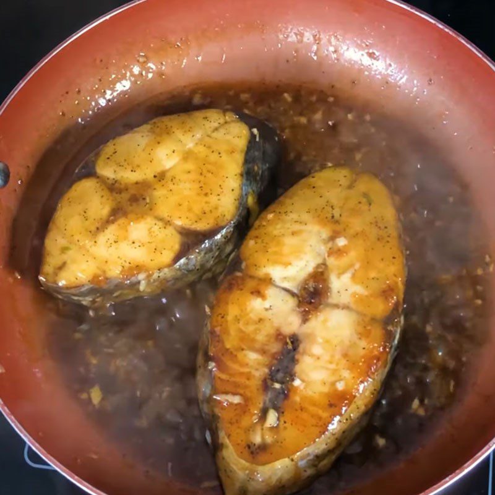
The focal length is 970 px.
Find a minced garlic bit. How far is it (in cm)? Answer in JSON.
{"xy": [229, 398], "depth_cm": 44.3}
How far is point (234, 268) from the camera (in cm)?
46.8
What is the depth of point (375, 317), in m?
0.45
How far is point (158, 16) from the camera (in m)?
0.54
